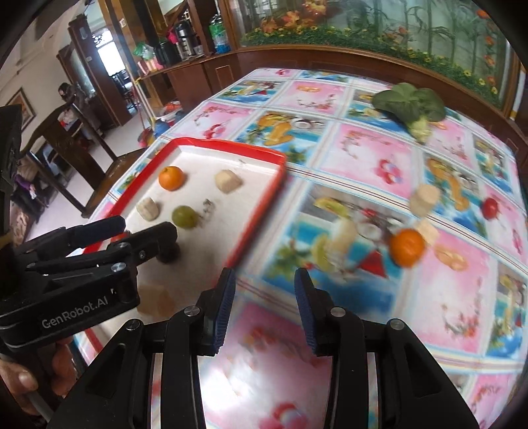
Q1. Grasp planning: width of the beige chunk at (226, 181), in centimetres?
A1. Around 2.8 centimetres

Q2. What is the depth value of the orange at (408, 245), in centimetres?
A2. Around 13.9 centimetres

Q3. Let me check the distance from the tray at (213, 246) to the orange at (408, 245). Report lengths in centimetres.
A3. Around 18.3 centimetres

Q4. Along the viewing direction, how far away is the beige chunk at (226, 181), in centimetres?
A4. Around 21.8 centimetres

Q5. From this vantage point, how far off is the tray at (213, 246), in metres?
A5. Around 0.200 metres

